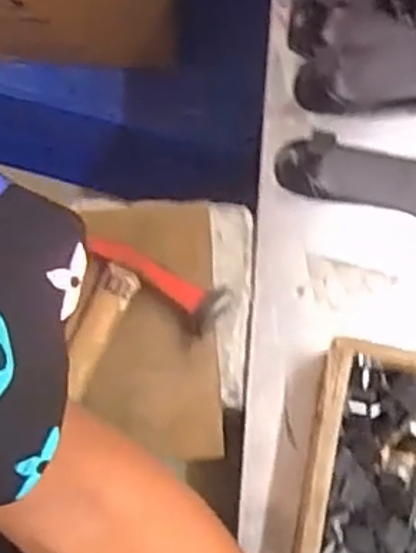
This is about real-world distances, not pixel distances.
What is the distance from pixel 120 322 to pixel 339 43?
0.291 m

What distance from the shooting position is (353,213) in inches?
25.03

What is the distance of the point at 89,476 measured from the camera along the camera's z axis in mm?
346

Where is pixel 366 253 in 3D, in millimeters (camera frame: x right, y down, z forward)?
(123, -17, 624)

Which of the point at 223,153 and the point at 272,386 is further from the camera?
the point at 223,153

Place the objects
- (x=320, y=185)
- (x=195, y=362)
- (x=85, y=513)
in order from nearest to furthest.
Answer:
(x=85, y=513) → (x=195, y=362) → (x=320, y=185)

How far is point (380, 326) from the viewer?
0.605 m

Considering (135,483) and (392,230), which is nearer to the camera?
(135,483)

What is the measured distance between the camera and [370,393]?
0.556 meters

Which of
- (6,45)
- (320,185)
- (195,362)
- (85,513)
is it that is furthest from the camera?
(6,45)

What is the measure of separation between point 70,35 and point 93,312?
2.380 ft

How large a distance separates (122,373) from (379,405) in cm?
18.4

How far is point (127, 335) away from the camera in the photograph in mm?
580

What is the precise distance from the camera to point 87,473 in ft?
1.133

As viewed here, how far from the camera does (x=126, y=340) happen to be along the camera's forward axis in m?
0.580

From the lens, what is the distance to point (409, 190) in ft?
2.097

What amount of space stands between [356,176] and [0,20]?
71.4cm

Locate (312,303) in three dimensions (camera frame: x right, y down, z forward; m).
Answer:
(0.080, 0.021, 0.616)

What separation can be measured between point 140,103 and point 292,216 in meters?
0.657

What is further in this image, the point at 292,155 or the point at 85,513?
the point at 292,155

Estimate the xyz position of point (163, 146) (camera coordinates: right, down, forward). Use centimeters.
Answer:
(-6.7, -19.7, 124.9)

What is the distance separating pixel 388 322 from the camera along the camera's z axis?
1.988 ft

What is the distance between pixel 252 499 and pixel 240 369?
9.5 centimetres
